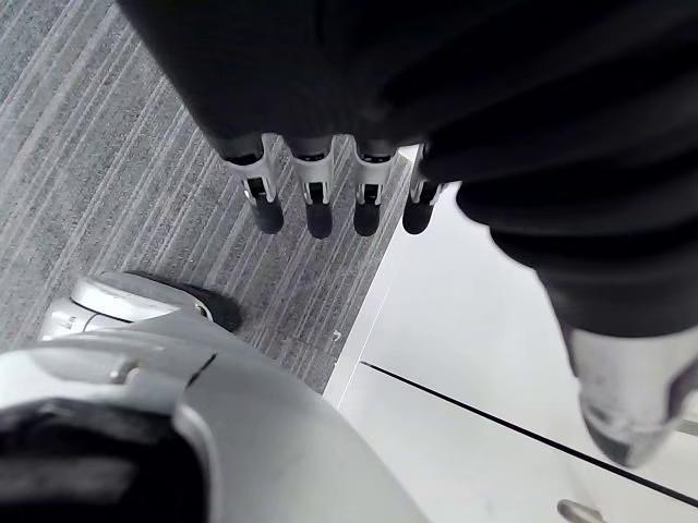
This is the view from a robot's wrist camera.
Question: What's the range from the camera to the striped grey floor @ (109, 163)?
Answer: approx. 49.5 cm

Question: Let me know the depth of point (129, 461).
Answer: approx. 10.4 cm

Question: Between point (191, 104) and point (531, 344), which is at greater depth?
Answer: point (531, 344)

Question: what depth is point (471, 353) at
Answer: approx. 30.7 cm

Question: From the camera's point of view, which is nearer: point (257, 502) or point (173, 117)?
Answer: point (257, 502)

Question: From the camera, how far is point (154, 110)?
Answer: approx. 51.7 cm

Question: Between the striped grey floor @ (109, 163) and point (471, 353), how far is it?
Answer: approx. 56.4 cm

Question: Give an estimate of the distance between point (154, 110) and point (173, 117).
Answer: approx. 2.8 cm

